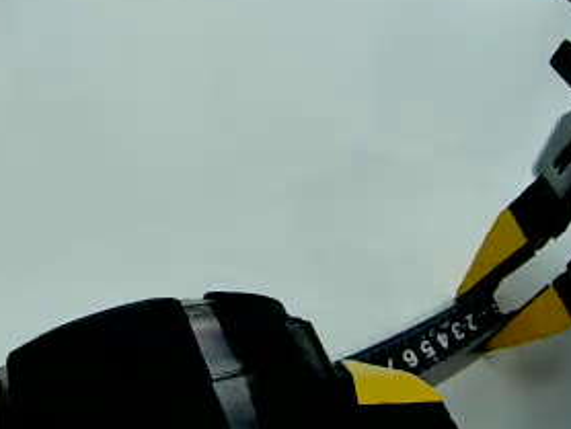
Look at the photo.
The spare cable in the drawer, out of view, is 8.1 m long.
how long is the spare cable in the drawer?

The spare cable is 8.1 m long.

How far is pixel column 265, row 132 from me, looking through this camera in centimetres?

Estimated at 25 centimetres.

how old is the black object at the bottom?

Can't tell from the photo

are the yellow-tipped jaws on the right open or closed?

Partly open

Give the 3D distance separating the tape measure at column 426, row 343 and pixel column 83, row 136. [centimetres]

It's about 19 centimetres.

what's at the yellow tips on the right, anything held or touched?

They appear to be holding a dark strip with white numbers on it.

